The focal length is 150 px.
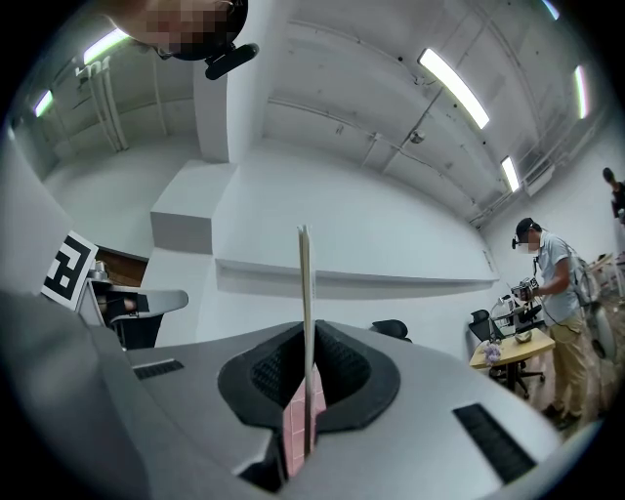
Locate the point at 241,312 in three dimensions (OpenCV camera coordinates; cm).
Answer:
(-44.2, 38.8, 79.9)

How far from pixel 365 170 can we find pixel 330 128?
0.74 metres

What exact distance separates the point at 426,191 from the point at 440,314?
2.15 meters

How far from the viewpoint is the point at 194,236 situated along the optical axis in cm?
67.6

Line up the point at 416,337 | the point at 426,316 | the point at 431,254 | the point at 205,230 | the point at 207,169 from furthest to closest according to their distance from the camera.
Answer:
the point at 431,254, the point at 426,316, the point at 416,337, the point at 207,169, the point at 205,230

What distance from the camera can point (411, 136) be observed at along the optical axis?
1.34 m

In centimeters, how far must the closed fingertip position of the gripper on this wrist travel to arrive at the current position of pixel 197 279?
81.8

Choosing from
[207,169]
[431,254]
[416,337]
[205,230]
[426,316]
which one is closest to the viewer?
[205,230]

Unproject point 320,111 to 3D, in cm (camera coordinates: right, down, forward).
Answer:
(7.1, -158.2, 134.7)

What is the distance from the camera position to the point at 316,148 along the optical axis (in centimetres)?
174.5

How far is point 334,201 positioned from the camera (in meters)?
1.30

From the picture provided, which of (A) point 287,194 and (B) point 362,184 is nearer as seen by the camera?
(A) point 287,194

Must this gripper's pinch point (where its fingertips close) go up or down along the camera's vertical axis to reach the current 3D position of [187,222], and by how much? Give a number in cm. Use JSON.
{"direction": "up", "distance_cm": 19.1}

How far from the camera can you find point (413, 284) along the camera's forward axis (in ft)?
4.38

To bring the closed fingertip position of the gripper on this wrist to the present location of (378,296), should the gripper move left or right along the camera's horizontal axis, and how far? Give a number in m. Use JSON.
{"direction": "right", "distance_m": 0.540}

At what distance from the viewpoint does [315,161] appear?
157.2cm

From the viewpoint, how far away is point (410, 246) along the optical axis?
136.8 centimetres

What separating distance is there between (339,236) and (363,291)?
18.97 inches

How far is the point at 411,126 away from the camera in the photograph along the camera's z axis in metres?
1.48

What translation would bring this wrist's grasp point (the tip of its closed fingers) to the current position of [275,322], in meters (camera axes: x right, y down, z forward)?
(-0.231, 0.406, 0.725)

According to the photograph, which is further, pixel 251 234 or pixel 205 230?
pixel 251 234

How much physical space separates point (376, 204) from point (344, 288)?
1005 mm

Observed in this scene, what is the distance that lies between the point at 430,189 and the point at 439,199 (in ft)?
1.47

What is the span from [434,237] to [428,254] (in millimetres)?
434

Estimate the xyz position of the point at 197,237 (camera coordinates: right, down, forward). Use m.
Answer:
(-0.640, -0.056, 0.682)

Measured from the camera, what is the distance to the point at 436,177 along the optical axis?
6.395ft

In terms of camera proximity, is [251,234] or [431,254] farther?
[431,254]
